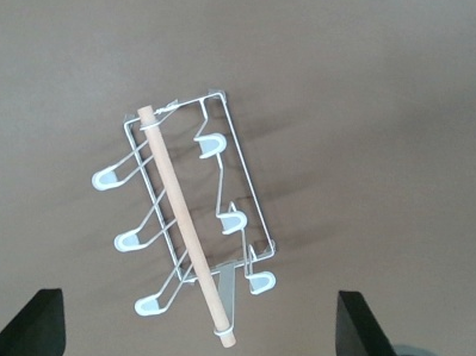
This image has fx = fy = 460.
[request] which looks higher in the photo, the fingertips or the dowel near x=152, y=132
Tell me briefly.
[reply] In the photo, the dowel near x=152, y=132 appears higher than the fingertips.
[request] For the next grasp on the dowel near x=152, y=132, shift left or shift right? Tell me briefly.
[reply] I'm going with left.
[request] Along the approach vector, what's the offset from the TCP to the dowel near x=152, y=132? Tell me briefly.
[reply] 0.262 meters or so.
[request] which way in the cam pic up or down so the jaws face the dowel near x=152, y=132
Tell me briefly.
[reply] Up, in its own frame.
